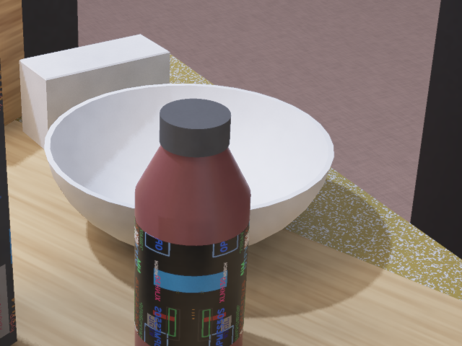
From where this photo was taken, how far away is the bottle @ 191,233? I'd say 46.4 cm.
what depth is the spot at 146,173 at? Looks like 47.6 cm.
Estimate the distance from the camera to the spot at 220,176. About 46.4 cm from the camera.
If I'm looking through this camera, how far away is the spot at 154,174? Roughly 46.8 cm from the viewpoint.
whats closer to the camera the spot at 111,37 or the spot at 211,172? Pretty sure it's the spot at 211,172.
